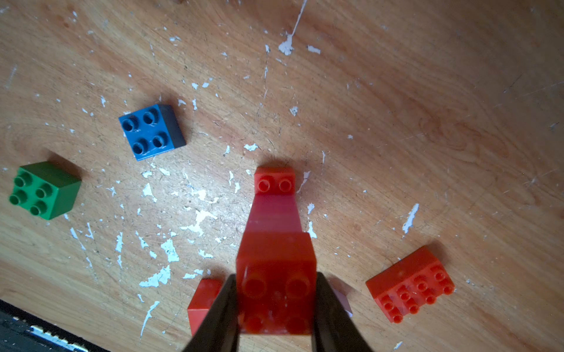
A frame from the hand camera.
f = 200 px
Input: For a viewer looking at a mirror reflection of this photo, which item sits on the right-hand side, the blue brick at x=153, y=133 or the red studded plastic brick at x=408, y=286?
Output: the blue brick
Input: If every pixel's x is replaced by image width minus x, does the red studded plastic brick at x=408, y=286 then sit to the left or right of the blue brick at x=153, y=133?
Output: left
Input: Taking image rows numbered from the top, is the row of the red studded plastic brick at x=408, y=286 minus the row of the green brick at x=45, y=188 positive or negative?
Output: positive
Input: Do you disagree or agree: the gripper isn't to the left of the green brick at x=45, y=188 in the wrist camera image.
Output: agree
